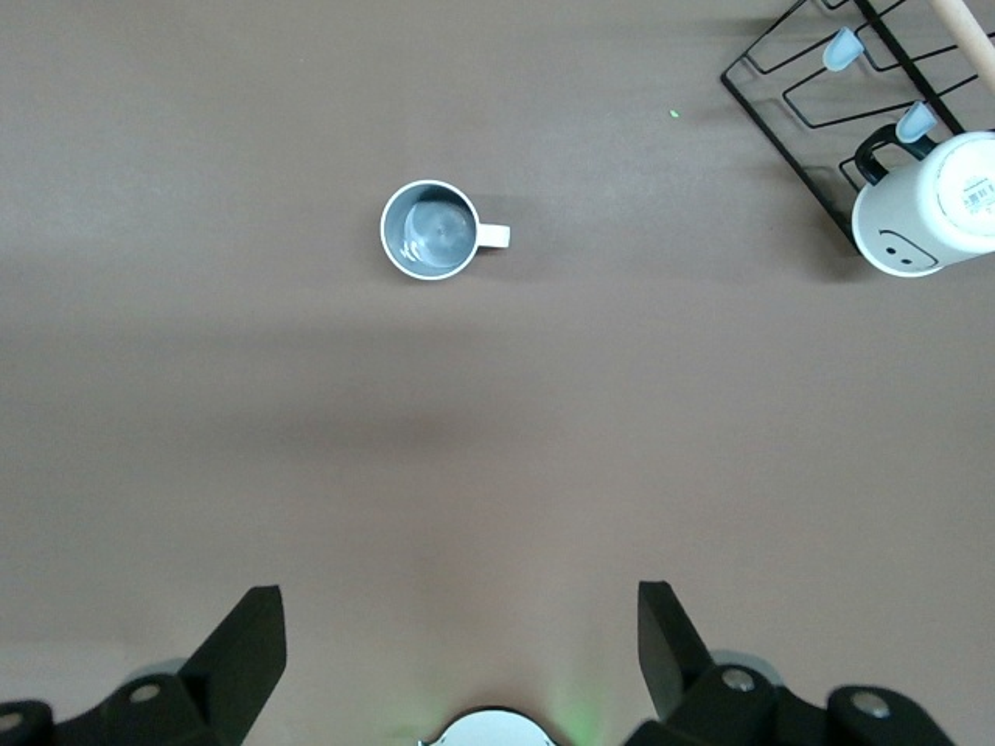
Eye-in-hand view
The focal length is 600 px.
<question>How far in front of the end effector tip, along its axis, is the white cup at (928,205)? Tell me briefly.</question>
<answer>27.8 centimeters along the approach axis.</answer>
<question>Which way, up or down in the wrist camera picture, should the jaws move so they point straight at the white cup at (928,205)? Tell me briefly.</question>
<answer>Should be up.</answer>
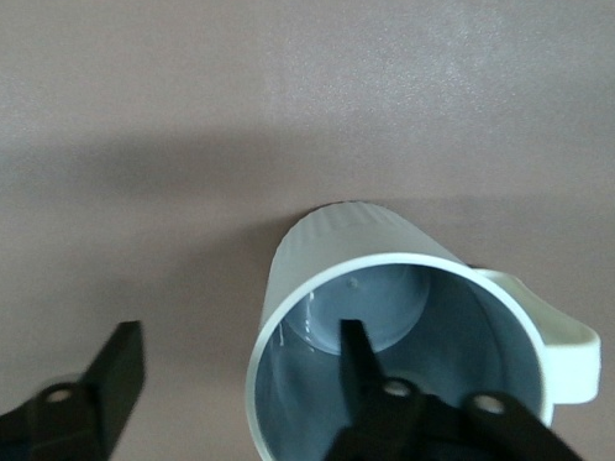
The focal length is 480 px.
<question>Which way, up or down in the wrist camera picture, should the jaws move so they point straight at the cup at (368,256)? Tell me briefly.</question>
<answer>Should be up.</answer>
